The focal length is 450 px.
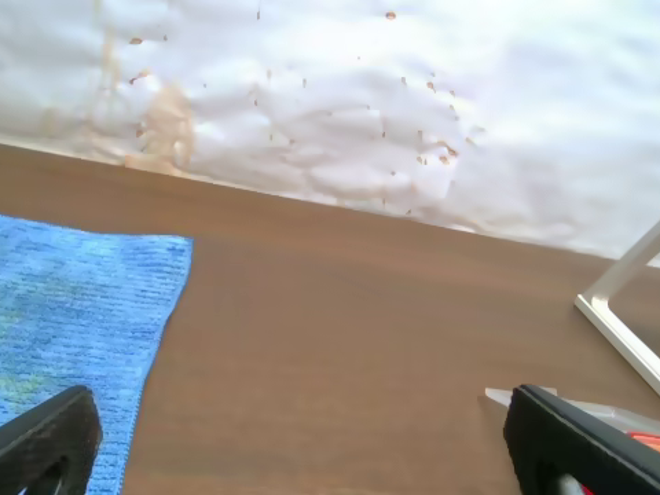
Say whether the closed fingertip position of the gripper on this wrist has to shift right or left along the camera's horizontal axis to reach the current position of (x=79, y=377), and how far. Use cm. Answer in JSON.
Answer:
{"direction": "left", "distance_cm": 15.7}

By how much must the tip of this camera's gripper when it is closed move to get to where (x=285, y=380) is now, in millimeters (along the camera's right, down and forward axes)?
(-26, 63, 234)

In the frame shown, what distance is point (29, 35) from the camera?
1.630ft

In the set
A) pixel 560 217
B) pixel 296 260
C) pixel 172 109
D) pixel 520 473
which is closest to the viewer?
pixel 520 473

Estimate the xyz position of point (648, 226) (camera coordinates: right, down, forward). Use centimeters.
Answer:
(47.8, -3.2, 71.2)

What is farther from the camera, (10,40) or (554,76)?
(554,76)

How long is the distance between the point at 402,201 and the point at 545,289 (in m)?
0.214

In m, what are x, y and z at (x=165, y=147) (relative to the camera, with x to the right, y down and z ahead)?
(-0.218, -0.132, 0.574)

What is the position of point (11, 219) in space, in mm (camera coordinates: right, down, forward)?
(-307, -27, 403)

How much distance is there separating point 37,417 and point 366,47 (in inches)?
21.85

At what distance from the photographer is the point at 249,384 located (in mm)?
318

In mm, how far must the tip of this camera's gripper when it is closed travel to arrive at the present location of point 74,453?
46

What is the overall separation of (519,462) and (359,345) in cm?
30.1

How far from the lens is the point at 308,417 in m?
0.307

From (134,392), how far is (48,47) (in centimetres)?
45.5

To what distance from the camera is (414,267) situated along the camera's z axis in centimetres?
53.7

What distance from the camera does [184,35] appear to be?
20.42 inches

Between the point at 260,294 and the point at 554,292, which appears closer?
the point at 260,294

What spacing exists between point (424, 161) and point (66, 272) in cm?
46.0

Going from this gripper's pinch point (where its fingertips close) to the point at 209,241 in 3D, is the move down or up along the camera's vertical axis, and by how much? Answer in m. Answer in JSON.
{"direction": "up", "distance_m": 0.043}

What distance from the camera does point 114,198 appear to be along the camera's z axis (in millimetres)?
497

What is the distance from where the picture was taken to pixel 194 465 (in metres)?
0.254

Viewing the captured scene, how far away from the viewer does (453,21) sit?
54.9 centimetres

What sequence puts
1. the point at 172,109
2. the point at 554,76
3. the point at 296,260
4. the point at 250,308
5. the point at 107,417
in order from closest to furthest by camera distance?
1. the point at 107,417
2. the point at 250,308
3. the point at 296,260
4. the point at 172,109
5. the point at 554,76

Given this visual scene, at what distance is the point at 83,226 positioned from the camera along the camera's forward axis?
43.3 centimetres

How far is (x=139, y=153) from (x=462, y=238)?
460 mm

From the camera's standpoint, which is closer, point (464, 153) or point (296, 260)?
point (296, 260)
